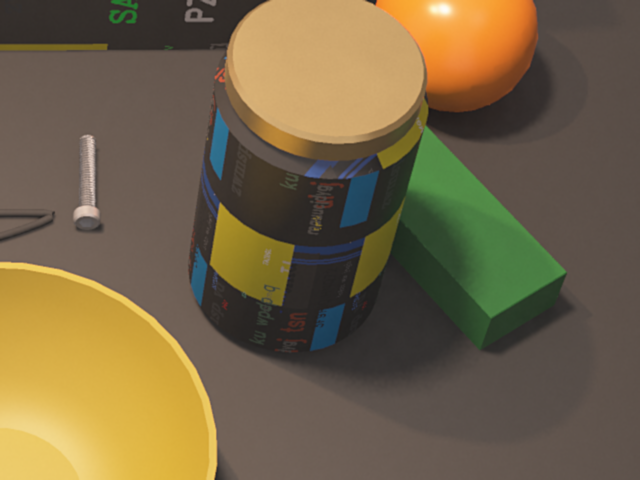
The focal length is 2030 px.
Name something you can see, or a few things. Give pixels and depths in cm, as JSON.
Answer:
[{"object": "jar", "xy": [305, 170], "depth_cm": 81.1}]

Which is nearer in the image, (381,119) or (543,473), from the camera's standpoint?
(381,119)

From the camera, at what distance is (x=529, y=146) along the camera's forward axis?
1.013m

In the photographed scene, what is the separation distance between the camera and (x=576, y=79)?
104.5cm

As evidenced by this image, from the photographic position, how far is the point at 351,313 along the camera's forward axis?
0.905 metres

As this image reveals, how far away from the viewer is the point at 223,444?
0.885 meters

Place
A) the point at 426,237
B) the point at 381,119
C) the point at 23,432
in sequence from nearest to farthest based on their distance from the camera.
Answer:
1. the point at 381,119
2. the point at 23,432
3. the point at 426,237

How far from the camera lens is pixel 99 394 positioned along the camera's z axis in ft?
2.855

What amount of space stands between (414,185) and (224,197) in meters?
0.133

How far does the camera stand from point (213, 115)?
2.743 feet

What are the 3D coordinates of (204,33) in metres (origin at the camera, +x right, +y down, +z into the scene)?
(-0.058, -0.103, 1.011)

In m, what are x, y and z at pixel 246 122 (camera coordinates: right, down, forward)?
(-0.029, -0.047, 0.813)

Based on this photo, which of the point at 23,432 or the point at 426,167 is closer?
the point at 23,432

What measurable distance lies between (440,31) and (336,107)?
6.65 inches

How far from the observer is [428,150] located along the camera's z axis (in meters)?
0.966

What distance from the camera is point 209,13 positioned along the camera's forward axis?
99.9 centimetres

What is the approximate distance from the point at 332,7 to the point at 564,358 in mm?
210

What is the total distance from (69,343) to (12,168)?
0.406 ft
